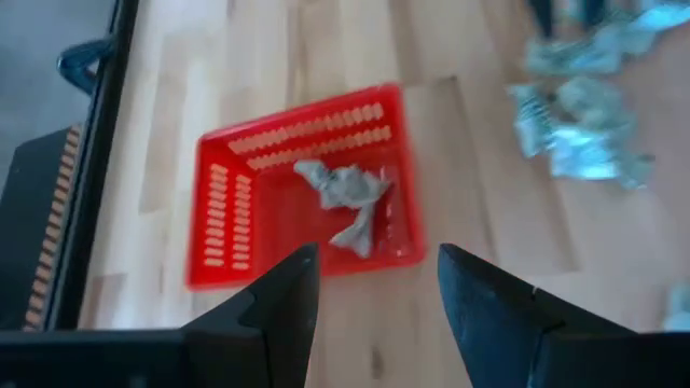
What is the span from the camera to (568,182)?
216 mm

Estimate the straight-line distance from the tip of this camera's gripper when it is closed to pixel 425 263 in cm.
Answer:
12.9

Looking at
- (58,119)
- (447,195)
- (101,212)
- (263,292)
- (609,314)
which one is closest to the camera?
(263,292)

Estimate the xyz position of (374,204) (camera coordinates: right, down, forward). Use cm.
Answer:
(1.8, 0.5, 24.1)

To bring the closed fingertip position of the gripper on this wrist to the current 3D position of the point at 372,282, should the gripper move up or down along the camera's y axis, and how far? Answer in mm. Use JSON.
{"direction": "down", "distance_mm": 39}

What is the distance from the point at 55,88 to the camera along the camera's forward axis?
2.008m

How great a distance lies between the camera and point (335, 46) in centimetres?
31.4

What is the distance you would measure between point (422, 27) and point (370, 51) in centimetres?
4.7

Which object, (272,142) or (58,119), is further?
(58,119)

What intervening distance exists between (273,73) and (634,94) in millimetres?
280

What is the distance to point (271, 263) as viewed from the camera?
264 mm

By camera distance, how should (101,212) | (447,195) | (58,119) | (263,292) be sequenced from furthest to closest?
(58,119)
(101,212)
(447,195)
(263,292)

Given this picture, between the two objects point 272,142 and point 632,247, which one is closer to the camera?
point 632,247

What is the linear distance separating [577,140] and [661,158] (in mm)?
47

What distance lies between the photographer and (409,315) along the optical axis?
0.223 m

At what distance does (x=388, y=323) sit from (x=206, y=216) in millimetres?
143

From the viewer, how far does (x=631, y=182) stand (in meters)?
0.198

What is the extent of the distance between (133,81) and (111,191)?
0.443 feet

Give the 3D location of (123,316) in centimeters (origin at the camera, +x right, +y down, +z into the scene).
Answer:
(-19.4, 10.2, 29.8)

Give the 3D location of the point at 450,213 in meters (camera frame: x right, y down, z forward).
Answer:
(0.069, 0.011, 0.235)

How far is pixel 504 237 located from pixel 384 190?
3.26 inches

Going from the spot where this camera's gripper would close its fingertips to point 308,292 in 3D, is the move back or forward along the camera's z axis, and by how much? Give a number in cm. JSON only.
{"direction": "back", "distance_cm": 2.4}

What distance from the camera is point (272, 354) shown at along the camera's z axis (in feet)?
0.198

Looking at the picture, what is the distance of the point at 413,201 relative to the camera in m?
0.186

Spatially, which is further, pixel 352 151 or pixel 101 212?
pixel 101 212

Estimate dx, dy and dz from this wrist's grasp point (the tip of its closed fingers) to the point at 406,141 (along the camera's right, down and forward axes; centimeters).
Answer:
(2.4, -5.1, 9.3)

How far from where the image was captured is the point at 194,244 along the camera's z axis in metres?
0.229
